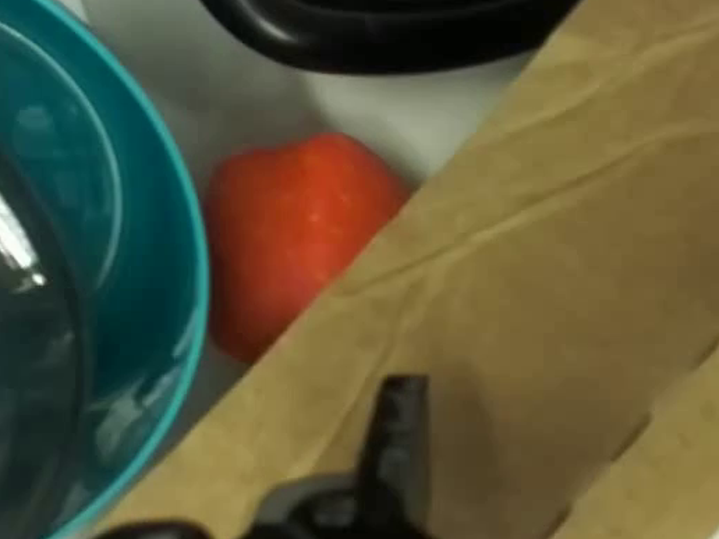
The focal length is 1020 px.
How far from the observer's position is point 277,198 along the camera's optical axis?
0.753 feet

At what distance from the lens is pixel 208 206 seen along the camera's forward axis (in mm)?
241

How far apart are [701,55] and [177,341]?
0.11 metres

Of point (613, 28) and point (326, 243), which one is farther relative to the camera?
point (326, 243)

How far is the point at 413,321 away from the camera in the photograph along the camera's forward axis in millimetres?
185

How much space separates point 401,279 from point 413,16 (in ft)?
0.25

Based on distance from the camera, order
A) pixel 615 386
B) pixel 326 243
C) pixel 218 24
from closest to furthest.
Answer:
pixel 615 386, pixel 326 243, pixel 218 24

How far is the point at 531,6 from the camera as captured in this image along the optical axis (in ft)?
0.79

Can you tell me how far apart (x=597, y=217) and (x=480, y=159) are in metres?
0.03

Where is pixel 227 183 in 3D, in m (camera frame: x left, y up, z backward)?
(0.029, 0.019, -0.238)

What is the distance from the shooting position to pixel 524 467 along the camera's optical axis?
6.84 inches

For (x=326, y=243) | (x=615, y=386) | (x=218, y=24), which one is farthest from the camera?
(x=218, y=24)

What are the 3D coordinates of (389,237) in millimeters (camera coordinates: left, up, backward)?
(-6, 6, -190)

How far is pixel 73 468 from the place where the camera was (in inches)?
7.18

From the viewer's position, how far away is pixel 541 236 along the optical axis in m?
0.18

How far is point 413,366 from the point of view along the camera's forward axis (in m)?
0.18

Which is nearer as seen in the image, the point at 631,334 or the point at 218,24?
the point at 631,334

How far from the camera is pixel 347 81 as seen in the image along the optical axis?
0.864 ft

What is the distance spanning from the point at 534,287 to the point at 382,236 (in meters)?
0.03

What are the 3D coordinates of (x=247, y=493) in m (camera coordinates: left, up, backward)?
(0.019, -0.040, -0.186)

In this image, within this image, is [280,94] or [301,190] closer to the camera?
[301,190]

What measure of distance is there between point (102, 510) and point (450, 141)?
13.3 cm
